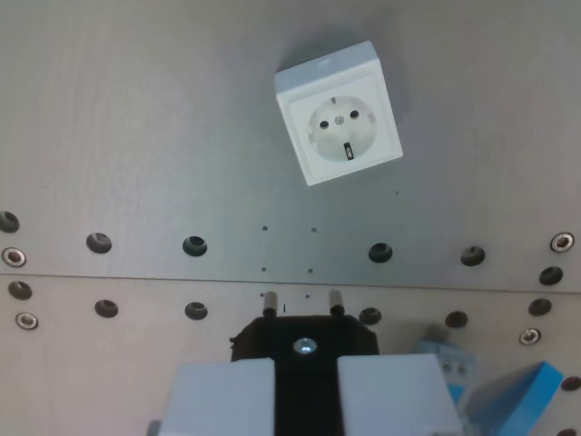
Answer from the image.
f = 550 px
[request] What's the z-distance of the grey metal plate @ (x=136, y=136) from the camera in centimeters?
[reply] Around 37.0 cm.
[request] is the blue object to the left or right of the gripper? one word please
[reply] right
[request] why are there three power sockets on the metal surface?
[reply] there's only one socket
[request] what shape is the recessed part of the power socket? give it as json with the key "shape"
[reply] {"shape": "round"}
